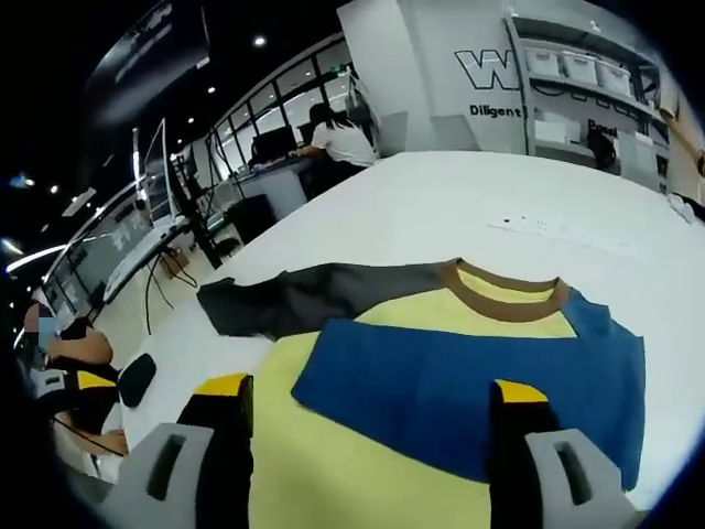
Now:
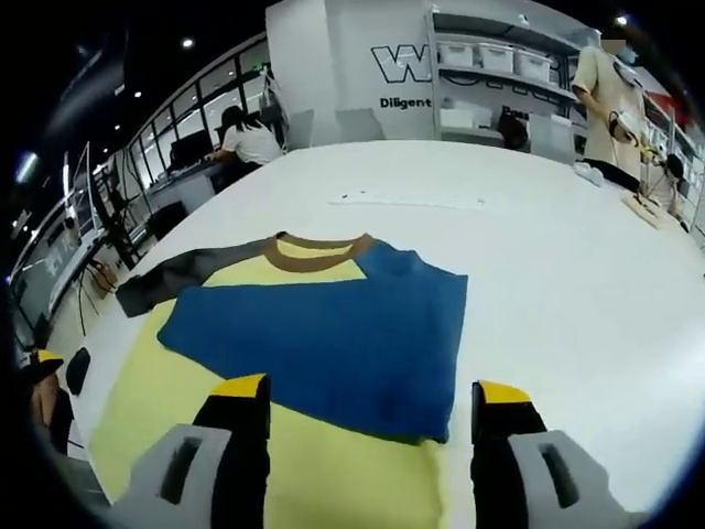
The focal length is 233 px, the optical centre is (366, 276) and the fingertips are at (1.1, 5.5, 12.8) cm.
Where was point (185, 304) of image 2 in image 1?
[335, 346]
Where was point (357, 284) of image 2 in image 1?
[571, 345]
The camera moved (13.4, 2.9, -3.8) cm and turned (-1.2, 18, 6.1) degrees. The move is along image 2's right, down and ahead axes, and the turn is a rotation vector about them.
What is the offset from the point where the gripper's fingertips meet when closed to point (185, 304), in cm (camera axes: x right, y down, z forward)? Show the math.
Match in image 1: (335, 346)
Lens distortion: too large to triangulate
Estimated depth ≈ 21.5 cm
Right of the camera ≈ -21.5 cm
Down from the camera ≈ 3.4 cm
From the fingertips = (right, down, depth) - fingertips = (-21.5, 3.4, 21.5) - (1.1, 5.5, 12.8) = (-22.6, -2.1, 8.7) cm
Would the fingertips close on that exact spot? no
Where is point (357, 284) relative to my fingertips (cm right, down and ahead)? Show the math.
Match in image 1: (571, 345)
Lens distortion: too large to triangulate
Estimated depth ≈ 21.4 cm
Right of the camera = (x - centre x) * depth / focal length = (357 - 366) * 21.4 / 233 = -0.8 cm
Down from the camera = (y - centre y) * depth / focal length = (284 - 276) * 21.4 / 233 = 0.7 cm
From the fingertips = (right, down, depth) - fingertips = (-0.8, 0.7, 21.4) - (1.1, 5.5, 12.8) = (-1.9, -4.8, 8.6) cm
Would the fingertips close on that exact spot? no
